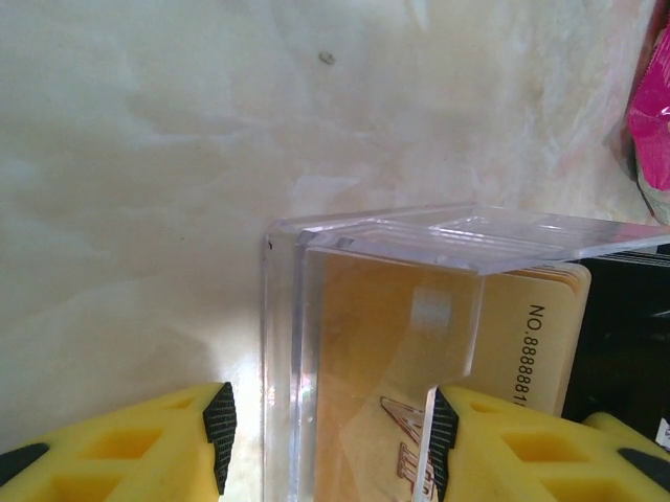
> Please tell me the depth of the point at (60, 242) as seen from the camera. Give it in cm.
7.1 centimeters
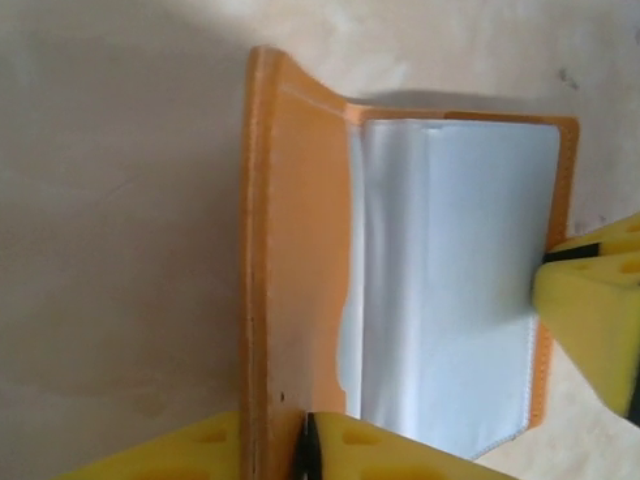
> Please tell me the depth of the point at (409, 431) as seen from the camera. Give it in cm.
13.3 centimeters
